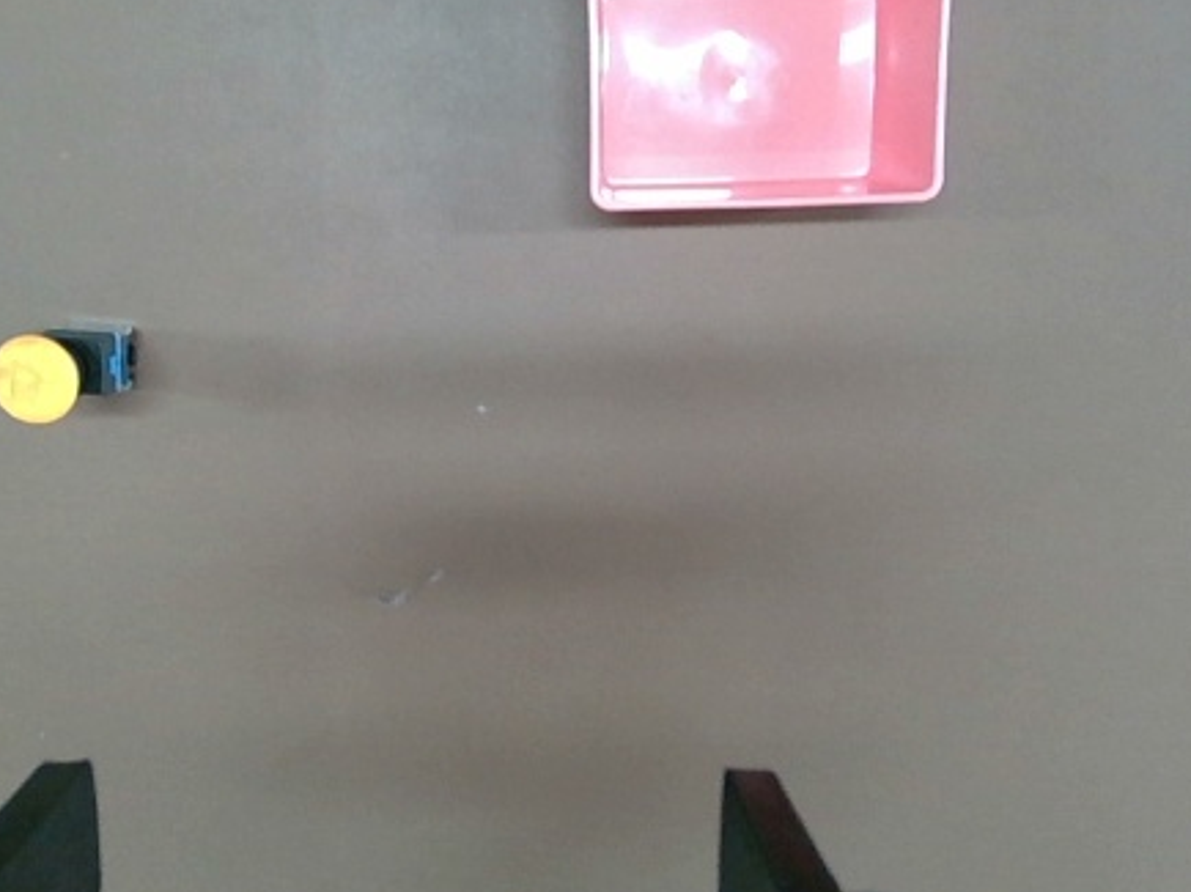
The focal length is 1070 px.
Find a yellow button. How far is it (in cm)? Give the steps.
Location: (34, 377)
Edges: (2, 345), (66, 409)
Span in the image = √((66 - 2)² + (409 - 345)²) = 91 px
Physical span ≈ 3.9 cm
Distance = focal length × physical span / span in the image = 1070 × 3.9 / 91 = 45.9 cm
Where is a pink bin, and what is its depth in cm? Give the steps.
Location: (767, 56)
Edges: (592, 69), (945, 62)
Span in the image = √((945 - 592)² + (69 - 62)²) = 353 px
Physical span ≈ 15.4 cm
Distance = focal length × physical span / span in the image = 1070 × 15.4 / 353 = 46.7 cm
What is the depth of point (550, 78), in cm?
49.9
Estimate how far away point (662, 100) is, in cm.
49.8
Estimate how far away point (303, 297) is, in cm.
52.6
